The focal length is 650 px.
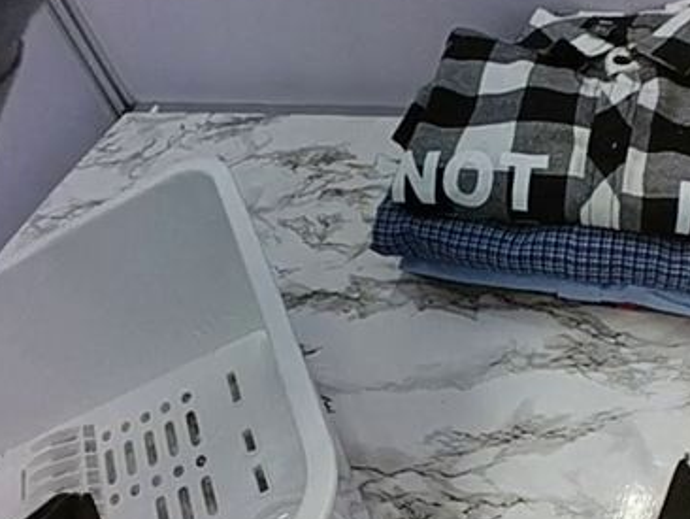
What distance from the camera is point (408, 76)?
2.092 ft

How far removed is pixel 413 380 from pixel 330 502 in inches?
9.02

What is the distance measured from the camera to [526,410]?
1.298 feet

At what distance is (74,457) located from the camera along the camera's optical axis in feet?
1.535

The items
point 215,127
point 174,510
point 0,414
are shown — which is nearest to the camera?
point 174,510

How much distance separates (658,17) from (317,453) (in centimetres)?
39.9

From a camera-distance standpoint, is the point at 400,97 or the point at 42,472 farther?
the point at 400,97

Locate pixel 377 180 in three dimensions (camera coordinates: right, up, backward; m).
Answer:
(0.031, 0.073, -0.598)

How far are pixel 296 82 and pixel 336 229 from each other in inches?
9.27

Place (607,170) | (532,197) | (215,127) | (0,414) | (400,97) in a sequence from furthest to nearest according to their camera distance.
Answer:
(215,127) → (400,97) → (0,414) → (532,197) → (607,170)

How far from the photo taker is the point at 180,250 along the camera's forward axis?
0.421m

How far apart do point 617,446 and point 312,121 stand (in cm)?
48.2

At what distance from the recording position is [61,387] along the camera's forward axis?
47.0 centimetres

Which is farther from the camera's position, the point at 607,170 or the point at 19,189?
the point at 19,189

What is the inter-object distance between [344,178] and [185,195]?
0.799 feet

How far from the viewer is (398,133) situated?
0.450m

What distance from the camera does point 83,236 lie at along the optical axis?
1.317 feet

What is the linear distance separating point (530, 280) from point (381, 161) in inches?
9.49

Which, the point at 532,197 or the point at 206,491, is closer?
the point at 532,197

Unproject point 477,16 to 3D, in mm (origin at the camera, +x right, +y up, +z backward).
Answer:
(119, 216, -544)

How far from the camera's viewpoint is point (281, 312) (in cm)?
28.9

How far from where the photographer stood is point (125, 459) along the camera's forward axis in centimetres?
45.3

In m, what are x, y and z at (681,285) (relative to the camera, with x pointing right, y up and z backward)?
(0.199, -0.018, -0.350)
